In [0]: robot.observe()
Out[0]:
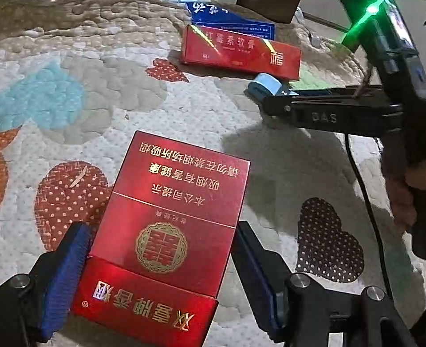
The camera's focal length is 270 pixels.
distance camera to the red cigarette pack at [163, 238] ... 0.106 m
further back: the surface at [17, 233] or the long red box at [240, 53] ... the long red box at [240, 53]
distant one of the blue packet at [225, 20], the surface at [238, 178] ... the blue packet at [225, 20]
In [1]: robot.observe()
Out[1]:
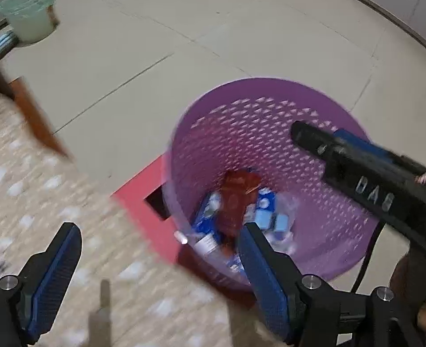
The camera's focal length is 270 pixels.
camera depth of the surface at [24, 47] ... 0.896 m
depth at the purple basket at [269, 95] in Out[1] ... 0.298 m
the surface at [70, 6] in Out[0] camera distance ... 0.226 m
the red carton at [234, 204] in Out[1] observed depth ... 0.385 m
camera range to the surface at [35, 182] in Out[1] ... 0.185 m
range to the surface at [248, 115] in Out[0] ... 0.252 m
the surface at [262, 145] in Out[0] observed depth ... 0.237 m
